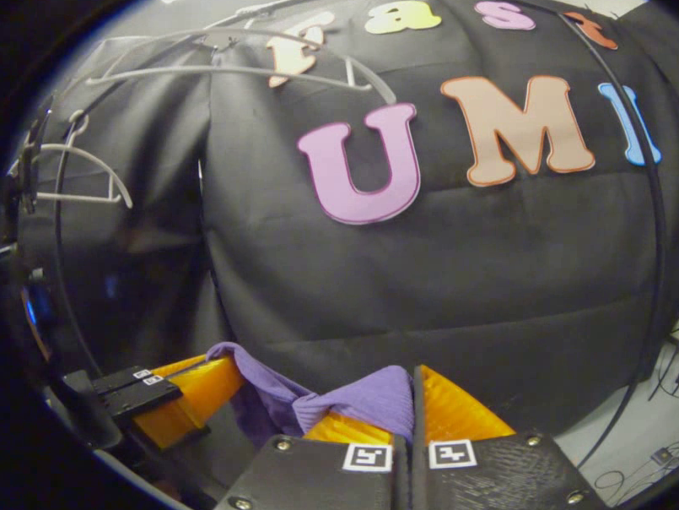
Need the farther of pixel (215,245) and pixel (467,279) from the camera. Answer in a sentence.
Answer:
Pixel (215,245) is deeper.
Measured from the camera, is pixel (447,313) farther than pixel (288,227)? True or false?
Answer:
false
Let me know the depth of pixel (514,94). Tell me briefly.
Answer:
Around 40.6 centimetres.
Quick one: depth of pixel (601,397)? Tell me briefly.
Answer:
Depth: 41.0 centimetres.
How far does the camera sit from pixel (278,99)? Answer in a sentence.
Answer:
It's about 64.1 centimetres away.
